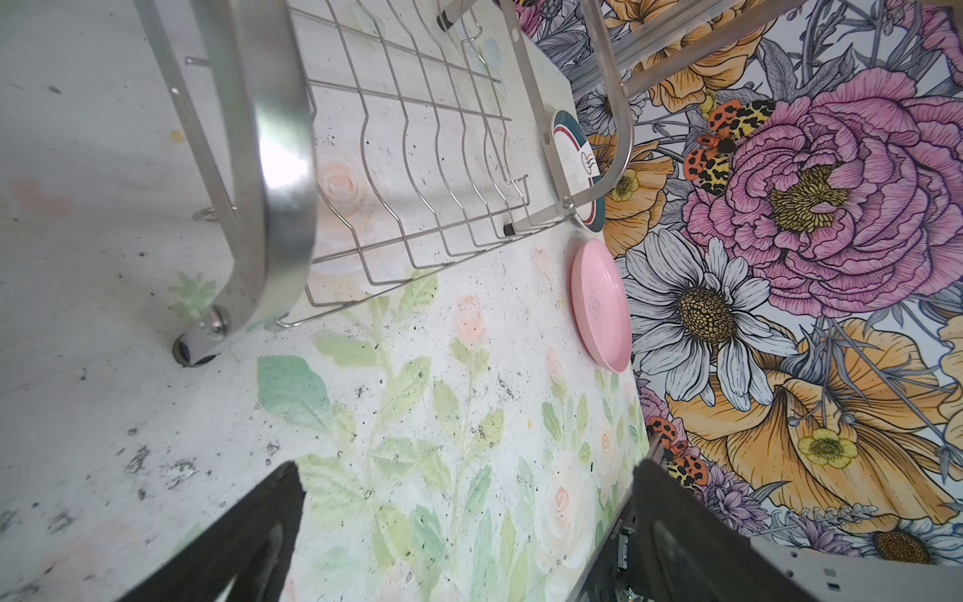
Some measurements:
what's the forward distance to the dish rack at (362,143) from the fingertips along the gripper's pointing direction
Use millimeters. Roughly 215 mm.
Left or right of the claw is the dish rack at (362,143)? Left.
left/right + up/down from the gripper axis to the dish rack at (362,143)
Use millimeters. Left 83 mm / up 66 mm.
